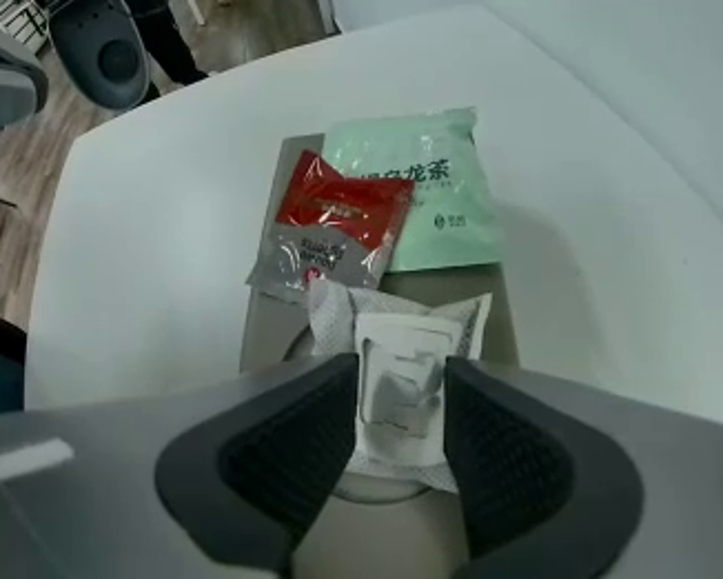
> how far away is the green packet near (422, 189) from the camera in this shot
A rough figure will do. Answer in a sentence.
In this image, the depth of the green packet near (422, 189) is roughly 15cm.
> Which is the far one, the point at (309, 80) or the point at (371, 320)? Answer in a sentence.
Between the point at (309, 80) and the point at (371, 320), the more distant from the lens is the point at (309, 80).
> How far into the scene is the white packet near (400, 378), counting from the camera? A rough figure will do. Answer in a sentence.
The camera is separated from the white packet near (400, 378) by 14cm.
